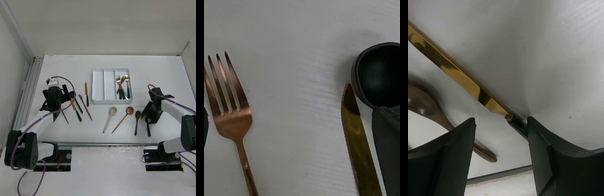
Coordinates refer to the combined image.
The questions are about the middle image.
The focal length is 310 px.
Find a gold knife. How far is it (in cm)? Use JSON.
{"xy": [359, 154], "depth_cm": 22.7}
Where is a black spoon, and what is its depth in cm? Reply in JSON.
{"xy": [386, 73], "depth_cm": 22.5}
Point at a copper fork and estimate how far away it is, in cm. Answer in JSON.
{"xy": [236, 122], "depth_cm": 22.1}
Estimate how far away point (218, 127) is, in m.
0.219
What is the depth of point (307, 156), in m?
0.225
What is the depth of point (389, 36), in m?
0.245
